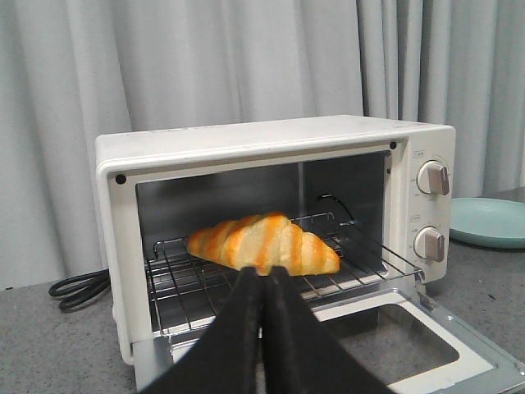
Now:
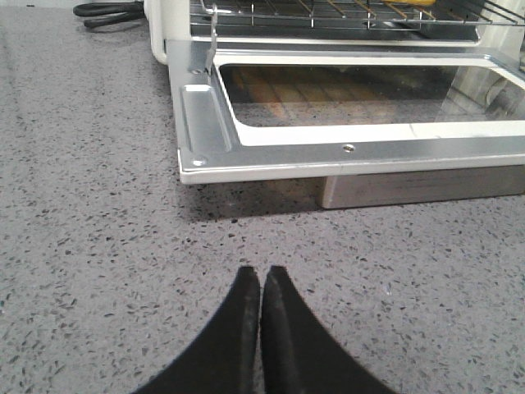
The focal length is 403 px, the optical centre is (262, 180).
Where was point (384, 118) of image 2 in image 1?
hidden
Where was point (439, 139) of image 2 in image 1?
out of view
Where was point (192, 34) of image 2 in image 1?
[153, 330]
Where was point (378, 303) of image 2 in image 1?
out of view
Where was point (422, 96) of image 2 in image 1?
[354, 333]
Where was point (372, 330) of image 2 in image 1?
out of view
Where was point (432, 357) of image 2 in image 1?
out of view
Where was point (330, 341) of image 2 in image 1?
on the gripper
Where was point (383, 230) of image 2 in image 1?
out of view
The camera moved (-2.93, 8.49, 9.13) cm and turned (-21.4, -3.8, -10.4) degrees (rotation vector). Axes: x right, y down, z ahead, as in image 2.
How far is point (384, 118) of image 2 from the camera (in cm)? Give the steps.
In image 1: hidden, so can't triangulate
Estimated depth ≈ 30.8 cm
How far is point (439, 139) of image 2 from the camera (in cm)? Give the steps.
In image 1: out of view, so can't triangulate
Estimated depth ≈ 22.3 cm
